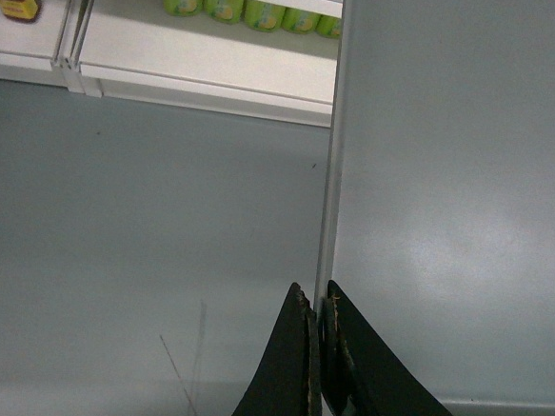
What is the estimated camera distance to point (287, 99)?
0.92 meters

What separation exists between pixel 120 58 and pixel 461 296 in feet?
3.02

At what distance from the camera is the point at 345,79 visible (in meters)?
0.12

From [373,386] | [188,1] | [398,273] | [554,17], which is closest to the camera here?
[373,386]

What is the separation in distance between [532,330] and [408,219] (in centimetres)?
5.3

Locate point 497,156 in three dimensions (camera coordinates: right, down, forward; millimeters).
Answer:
(72, -17, 125)

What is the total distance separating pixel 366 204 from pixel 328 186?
1.07 inches

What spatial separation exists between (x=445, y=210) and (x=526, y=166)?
3.7 cm

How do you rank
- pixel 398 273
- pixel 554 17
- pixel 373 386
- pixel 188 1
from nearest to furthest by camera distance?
pixel 373 386, pixel 398 273, pixel 554 17, pixel 188 1

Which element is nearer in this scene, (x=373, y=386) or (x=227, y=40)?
(x=373, y=386)

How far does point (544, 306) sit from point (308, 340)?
9.0 centimetres

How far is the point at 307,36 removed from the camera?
3.221 feet

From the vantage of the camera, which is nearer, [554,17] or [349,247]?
[349,247]

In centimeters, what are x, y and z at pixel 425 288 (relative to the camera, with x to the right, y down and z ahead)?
(4.4, 2.4, 11.4)

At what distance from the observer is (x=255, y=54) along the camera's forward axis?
3.072ft

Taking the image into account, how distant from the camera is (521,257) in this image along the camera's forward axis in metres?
0.12

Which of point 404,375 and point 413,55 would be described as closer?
point 404,375

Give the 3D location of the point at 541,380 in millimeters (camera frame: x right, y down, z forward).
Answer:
(82, 54, 118)

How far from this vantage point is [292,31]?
0.96 metres

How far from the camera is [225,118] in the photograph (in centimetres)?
101.8

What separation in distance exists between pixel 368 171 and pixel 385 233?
0.065 feet

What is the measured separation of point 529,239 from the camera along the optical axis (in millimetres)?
124

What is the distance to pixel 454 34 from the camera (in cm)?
13.3
